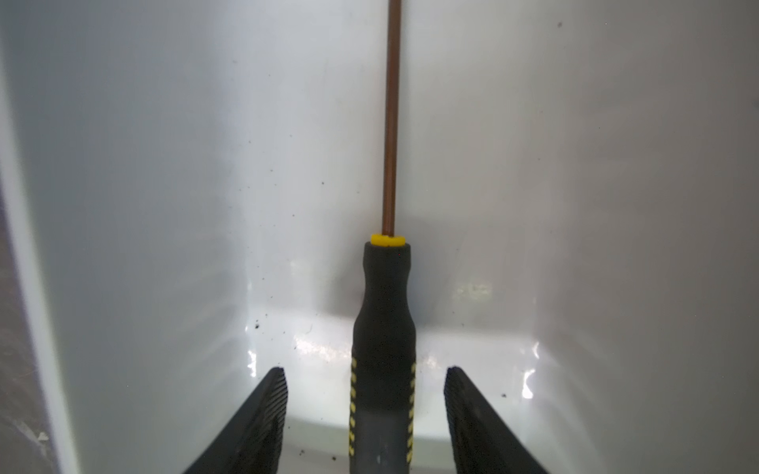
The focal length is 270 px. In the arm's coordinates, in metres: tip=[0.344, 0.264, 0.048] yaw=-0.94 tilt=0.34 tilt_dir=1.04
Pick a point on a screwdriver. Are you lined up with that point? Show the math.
Screwdriver: at (386, 287)
Spot straight below the gripper: (371, 376)
Gap right in the image: about 0.005 m
Gap up in the image: about 0.029 m
Image right, in the arm's axes = (cos(yaw), sin(yaw)) = (cos(-0.94), sin(-0.94)) = (0.590, -0.808)
Image up, in the arm's axes = (-sin(yaw), cos(yaw)) = (0.808, 0.590)
Move = gap right * image right + gap up * image up = 0.005 * (0.590, -0.808) + 0.029 * (0.808, 0.590) = (0.026, 0.013) m
New position = tip + move = (0.344, 0.264) + (0.026, 0.013) = (0.370, 0.277) m
Length of the move = sqrt(0.026^2 + 0.013^2) = 0.029 m
Lined up (within 0.02 m)? 0.029 >= 0.02, so no
